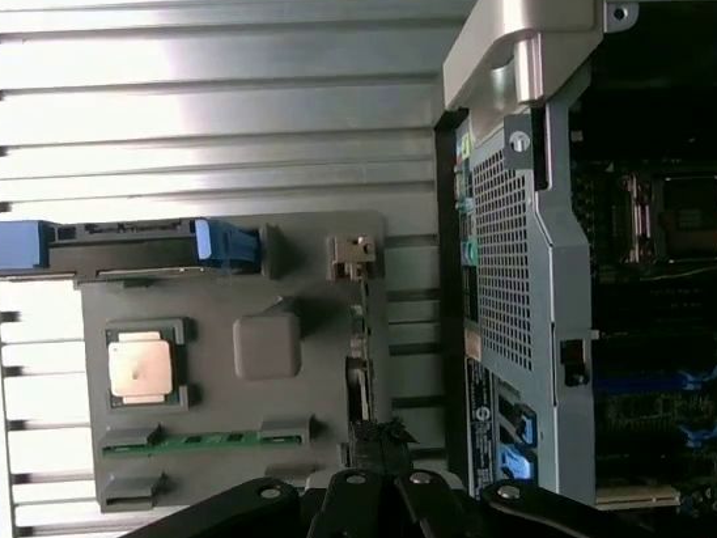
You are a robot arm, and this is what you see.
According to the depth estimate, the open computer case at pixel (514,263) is 26.2 cm from the camera.
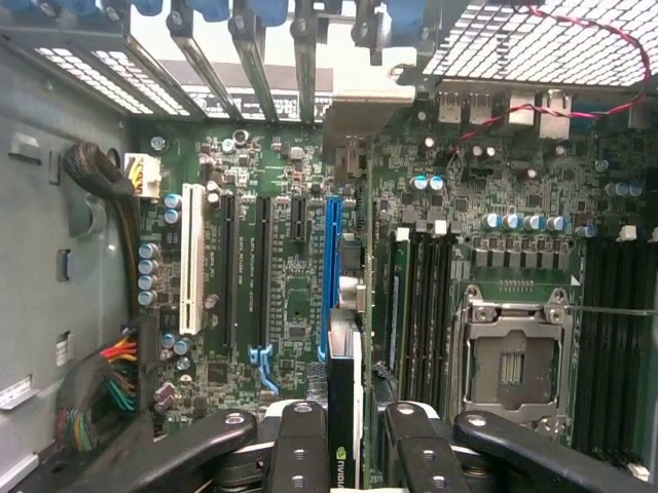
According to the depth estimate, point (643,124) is 22.5 cm from the camera.
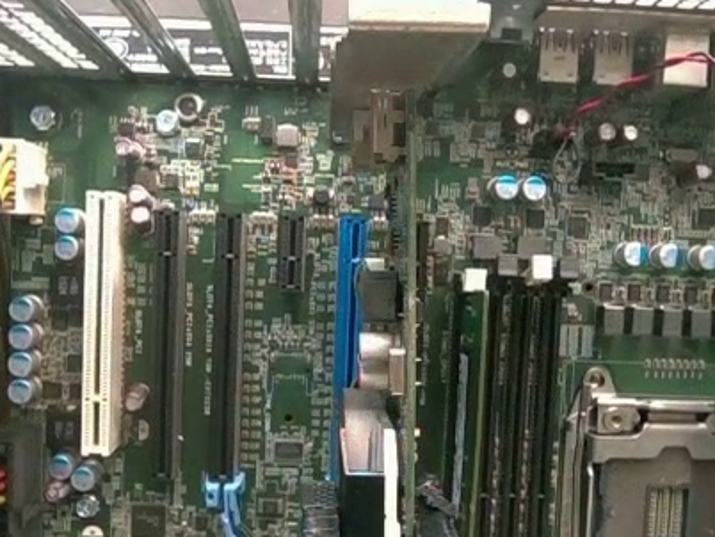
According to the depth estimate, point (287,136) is 23.6 cm from the camera.
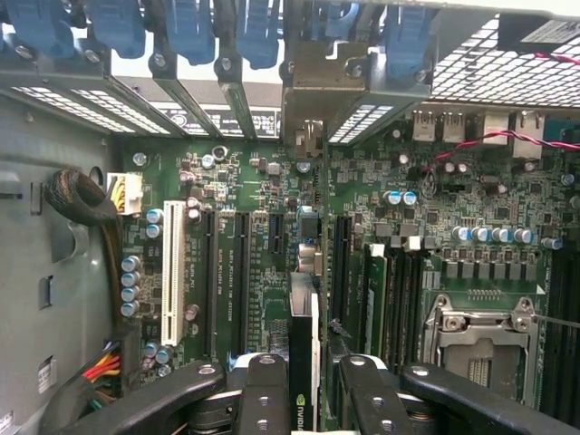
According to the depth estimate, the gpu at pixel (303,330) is 12.1 cm from the camera.
